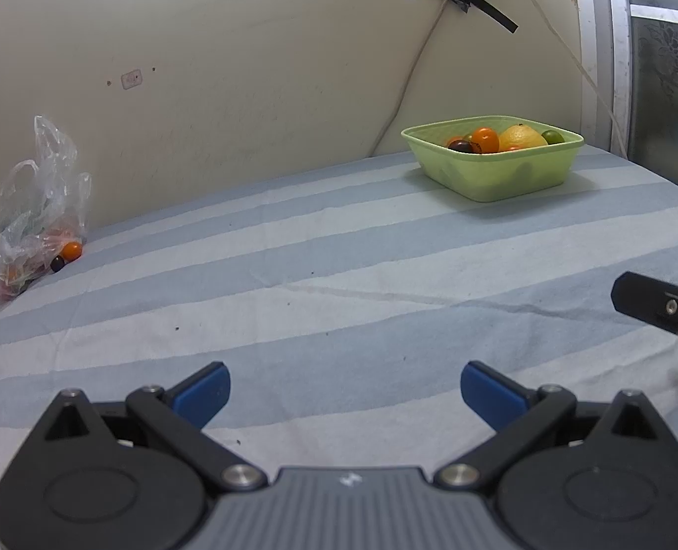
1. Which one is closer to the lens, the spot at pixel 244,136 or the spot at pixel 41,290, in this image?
The spot at pixel 41,290 is closer.
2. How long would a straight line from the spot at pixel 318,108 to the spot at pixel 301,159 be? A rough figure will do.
They're about 86 mm apart.
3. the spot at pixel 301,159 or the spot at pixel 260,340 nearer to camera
Should be the spot at pixel 260,340.
